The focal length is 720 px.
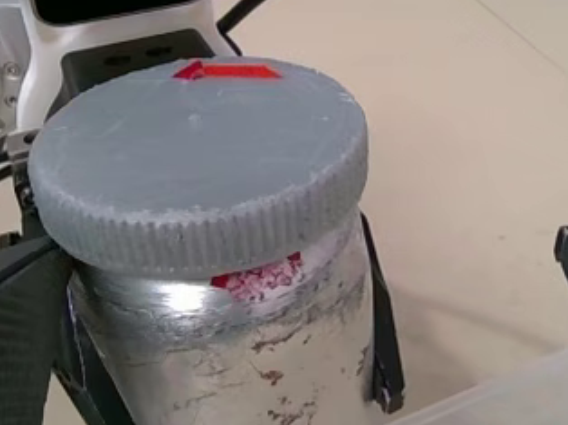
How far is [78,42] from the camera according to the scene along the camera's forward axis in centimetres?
16.9

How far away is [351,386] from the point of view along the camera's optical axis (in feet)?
0.369

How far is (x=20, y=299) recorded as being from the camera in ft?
0.258

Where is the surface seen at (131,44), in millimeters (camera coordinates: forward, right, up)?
(174, -38, 42)

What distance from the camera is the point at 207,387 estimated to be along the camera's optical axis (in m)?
0.100

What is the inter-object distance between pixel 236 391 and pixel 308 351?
0.038 ft

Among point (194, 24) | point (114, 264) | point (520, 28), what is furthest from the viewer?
point (520, 28)

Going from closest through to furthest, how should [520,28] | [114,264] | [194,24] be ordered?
[114,264] < [194,24] < [520,28]

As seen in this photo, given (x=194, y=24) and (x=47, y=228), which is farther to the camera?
(x=194, y=24)

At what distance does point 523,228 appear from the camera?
366mm

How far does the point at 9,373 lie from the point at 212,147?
0.039 m

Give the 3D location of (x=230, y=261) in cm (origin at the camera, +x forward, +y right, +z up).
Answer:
(8.7, -0.7, -0.6)

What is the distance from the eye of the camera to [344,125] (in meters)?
0.099

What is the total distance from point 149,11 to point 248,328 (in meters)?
0.100

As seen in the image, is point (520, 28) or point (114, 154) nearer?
point (114, 154)

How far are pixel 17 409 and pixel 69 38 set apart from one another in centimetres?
11.2

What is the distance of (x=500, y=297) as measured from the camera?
327 mm

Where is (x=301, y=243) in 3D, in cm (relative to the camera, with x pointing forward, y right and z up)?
(9.0, 0.2, -0.4)

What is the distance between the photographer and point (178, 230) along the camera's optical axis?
84 mm

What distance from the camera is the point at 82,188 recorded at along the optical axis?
0.300 ft

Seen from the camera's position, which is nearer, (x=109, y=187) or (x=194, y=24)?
(x=109, y=187)
